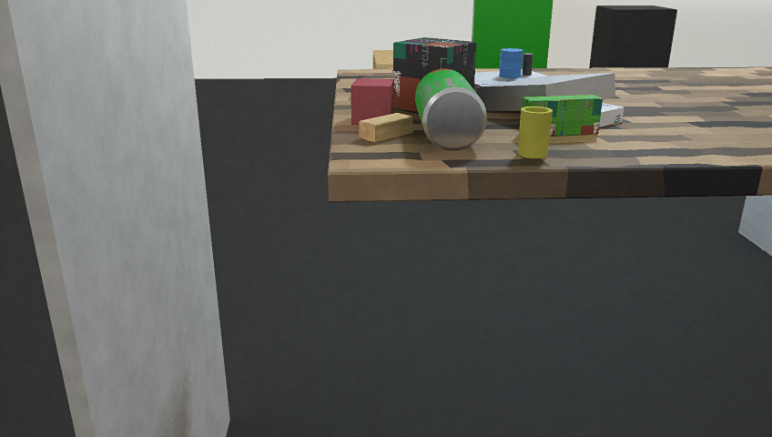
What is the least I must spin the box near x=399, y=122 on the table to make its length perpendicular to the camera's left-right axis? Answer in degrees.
46 degrees
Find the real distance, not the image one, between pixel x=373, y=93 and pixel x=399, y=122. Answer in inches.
2.6 inches
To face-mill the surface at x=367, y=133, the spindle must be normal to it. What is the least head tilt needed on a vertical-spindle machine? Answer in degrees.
90 degrees
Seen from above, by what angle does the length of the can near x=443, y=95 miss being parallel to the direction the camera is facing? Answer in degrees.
1 degree
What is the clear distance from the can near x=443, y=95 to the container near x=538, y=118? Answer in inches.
1.3 inches
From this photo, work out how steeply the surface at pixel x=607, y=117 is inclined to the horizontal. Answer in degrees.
90 degrees
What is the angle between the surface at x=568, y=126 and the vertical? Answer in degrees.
0 degrees
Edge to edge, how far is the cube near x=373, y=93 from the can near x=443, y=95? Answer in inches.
1.1 inches
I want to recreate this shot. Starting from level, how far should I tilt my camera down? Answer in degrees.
22 degrees
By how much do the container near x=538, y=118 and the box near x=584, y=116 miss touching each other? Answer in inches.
2.0 inches
